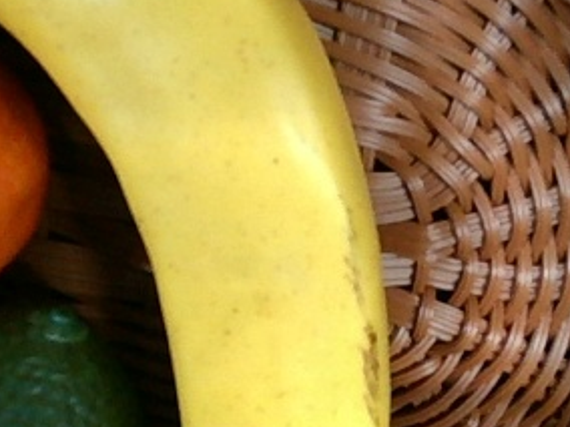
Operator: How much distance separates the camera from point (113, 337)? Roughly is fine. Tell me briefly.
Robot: Somewhere near 17 centimetres.
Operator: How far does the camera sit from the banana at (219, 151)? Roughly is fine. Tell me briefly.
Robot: Around 11 centimetres.
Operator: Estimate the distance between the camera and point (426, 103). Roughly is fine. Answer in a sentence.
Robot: The depth is 15 centimetres.
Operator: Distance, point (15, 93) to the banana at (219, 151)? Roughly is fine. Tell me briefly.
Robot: About 4 centimetres apart.
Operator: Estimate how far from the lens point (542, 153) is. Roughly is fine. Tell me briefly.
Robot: About 15 centimetres.
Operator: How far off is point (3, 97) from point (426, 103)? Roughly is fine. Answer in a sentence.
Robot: I get 7 centimetres.
